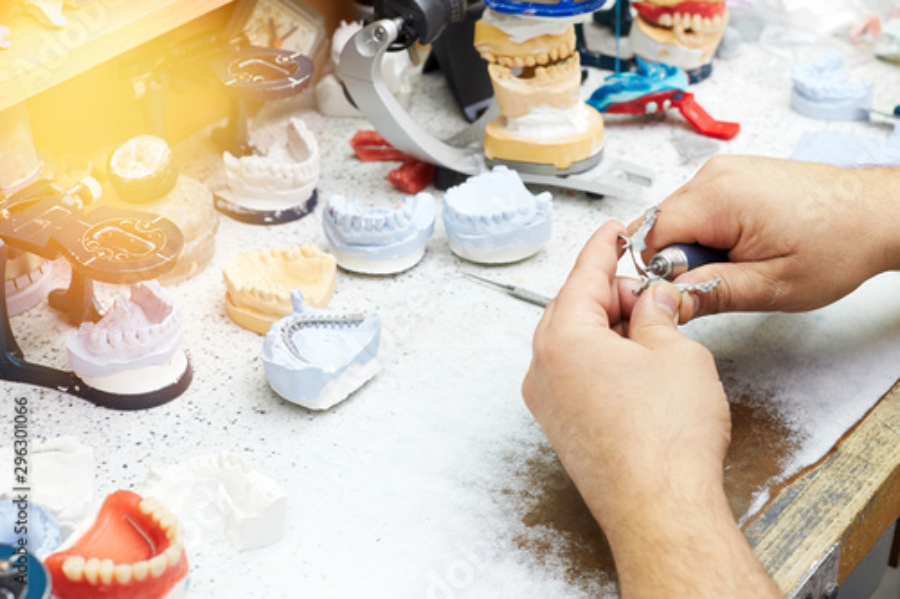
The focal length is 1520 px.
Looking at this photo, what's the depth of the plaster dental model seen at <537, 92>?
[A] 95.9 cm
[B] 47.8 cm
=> [A]
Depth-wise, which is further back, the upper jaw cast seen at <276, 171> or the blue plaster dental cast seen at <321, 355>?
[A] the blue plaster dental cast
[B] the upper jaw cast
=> [B]
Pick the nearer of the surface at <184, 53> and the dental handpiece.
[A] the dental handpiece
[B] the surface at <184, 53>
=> [A]
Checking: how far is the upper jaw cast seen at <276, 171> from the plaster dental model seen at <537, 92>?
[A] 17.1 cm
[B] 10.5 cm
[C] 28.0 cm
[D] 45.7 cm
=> [A]
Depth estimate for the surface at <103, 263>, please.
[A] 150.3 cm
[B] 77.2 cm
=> [B]
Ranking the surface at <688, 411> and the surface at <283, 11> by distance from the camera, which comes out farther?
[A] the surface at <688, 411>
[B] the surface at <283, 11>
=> [B]
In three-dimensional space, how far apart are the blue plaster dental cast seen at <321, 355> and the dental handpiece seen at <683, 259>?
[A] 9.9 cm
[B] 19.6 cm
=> [B]
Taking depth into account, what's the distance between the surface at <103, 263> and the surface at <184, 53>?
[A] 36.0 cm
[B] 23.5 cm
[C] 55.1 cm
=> [B]
